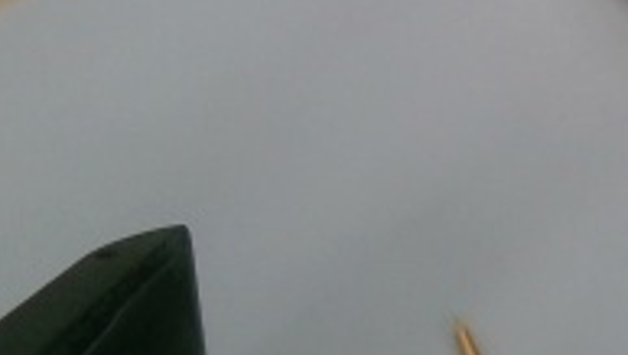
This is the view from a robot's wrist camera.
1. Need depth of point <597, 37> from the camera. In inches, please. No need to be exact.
Looks like 11 inches.
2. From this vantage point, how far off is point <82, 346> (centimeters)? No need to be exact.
Estimated at 7 centimeters.
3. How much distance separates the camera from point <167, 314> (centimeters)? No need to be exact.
It's 9 centimeters away.
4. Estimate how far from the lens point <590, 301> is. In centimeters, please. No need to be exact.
Estimated at 22 centimeters.
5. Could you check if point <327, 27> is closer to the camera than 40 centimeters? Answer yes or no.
yes
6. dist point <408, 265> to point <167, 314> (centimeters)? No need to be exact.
They're about 16 centimeters apart.
